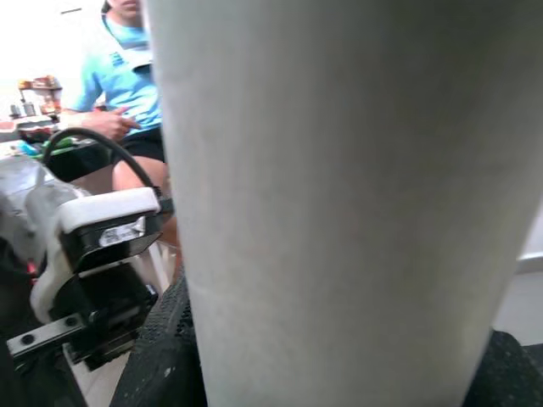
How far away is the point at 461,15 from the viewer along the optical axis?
0.121 feet

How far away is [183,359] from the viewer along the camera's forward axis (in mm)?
61

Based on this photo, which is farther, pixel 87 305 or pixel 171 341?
pixel 87 305

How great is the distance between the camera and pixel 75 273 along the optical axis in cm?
19.9

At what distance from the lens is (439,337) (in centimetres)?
5.5

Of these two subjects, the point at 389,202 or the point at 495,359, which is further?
the point at 495,359

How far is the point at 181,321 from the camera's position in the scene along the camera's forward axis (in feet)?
0.214

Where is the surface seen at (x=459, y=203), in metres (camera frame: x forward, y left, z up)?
(0.045, -0.024, 0.000)

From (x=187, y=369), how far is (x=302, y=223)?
1.39 inches

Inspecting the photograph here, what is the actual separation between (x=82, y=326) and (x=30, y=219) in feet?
0.272

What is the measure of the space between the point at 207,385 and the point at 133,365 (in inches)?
0.53

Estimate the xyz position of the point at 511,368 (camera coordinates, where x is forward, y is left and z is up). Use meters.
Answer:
(0.063, -0.043, -0.030)

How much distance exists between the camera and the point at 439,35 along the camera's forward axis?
0.038 meters

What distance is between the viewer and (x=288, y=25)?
0.127 feet

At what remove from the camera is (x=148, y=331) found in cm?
6.4

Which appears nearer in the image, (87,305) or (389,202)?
(389,202)

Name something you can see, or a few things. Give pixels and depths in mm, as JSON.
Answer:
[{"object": "blue shirt", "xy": [119, 76], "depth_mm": 993}, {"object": "leg", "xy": [338, 194], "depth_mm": 45}]

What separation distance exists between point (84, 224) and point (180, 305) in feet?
0.433
